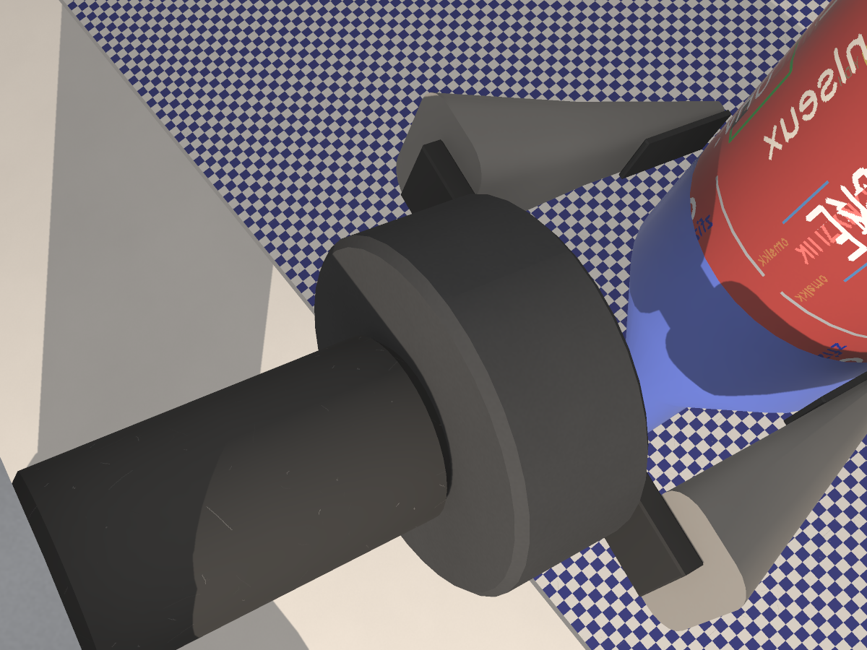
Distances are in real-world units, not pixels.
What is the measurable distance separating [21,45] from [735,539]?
52.1cm

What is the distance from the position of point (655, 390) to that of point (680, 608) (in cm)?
11.2

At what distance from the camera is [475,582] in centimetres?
21.9

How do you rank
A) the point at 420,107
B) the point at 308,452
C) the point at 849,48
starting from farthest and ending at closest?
the point at 420,107, the point at 849,48, the point at 308,452

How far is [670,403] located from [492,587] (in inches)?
5.69

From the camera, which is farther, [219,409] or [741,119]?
[741,119]

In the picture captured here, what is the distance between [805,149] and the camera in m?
0.227

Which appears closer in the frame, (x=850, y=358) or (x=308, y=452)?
(x=308, y=452)

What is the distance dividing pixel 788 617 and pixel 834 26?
1078mm

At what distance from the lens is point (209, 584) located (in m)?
0.183

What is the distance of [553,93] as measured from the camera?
55.88 inches

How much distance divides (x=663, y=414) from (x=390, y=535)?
172 mm

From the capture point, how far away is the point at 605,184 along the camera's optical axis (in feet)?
4.486

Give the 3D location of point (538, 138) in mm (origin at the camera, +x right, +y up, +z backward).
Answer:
(25, 45, -247)

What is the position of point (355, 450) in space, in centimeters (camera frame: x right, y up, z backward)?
(-1.5, -2.4, -19.5)

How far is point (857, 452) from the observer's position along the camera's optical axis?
4.001 ft

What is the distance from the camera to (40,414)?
516 millimetres

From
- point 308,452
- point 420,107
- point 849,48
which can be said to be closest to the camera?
point 308,452

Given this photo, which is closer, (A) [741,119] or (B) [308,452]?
(B) [308,452]

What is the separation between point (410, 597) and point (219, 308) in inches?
6.81

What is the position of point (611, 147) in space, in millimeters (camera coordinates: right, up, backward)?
(45, 45, -262)

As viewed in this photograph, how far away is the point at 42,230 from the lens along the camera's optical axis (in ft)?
1.801

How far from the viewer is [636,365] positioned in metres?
0.332
